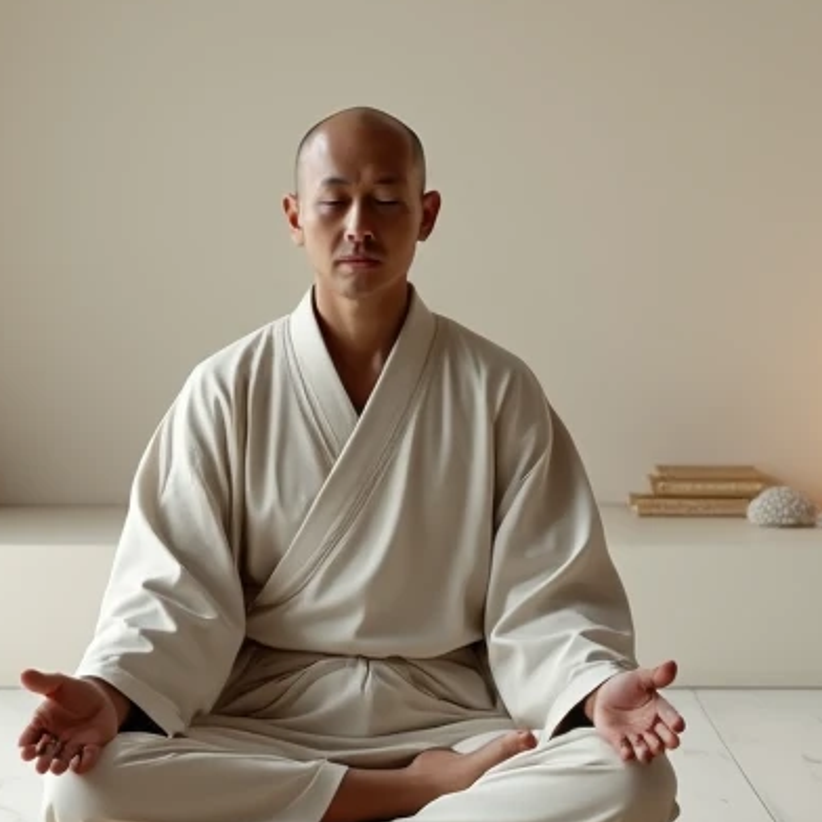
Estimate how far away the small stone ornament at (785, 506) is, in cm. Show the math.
Opposite edges: (746, 510), (816, 510)
Real size ≈ 15.2 cm
Apparent size = 816 − 746 = 70 px
Focal length ≈ 1970 px
Depth = focal length × real size / apparent size = 1970 × 15.2 / 70 = 427.8 cm
